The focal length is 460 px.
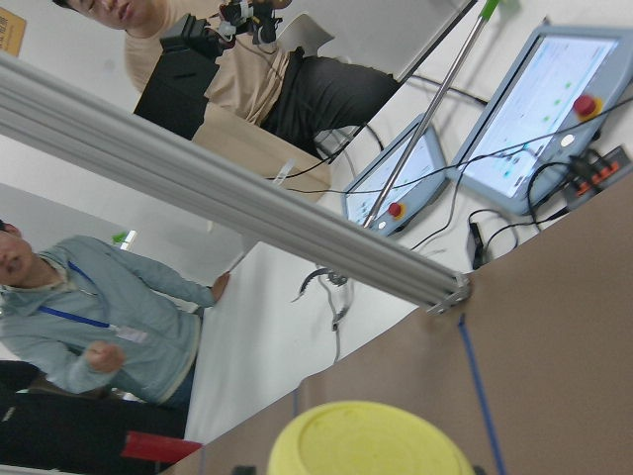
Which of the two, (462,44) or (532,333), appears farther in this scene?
(462,44)

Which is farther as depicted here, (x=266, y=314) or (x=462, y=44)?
(x=266, y=314)

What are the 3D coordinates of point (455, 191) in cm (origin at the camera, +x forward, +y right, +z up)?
(81.7, 24.6, 7.9)

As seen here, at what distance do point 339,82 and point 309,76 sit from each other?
0.450 ft

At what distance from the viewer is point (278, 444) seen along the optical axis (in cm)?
14.7

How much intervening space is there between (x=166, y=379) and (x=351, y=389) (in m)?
1.04

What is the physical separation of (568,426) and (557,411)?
0.057 ft

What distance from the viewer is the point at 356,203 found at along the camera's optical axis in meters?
1.09

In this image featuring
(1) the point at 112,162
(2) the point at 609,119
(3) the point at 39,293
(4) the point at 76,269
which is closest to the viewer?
(1) the point at 112,162

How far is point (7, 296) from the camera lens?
4.517 feet

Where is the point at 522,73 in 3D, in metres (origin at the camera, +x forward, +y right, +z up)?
(0.785, 0.352, 0.279)

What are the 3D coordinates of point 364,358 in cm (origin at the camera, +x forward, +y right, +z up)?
(74.2, 7.6, -19.9)

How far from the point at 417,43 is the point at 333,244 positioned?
213.3 cm

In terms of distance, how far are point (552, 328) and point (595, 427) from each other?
10.7cm

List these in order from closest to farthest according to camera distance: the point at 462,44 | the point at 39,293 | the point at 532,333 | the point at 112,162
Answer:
the point at 112,162, the point at 532,333, the point at 462,44, the point at 39,293

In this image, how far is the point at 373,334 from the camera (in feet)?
2.99

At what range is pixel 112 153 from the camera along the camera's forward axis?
41.1 cm

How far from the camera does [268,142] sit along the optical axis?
4.036 ft

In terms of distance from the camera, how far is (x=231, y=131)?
1173 millimetres

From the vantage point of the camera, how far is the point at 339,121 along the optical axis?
141.0cm

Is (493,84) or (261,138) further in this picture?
(261,138)

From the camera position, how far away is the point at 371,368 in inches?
28.35

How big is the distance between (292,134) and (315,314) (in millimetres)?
696
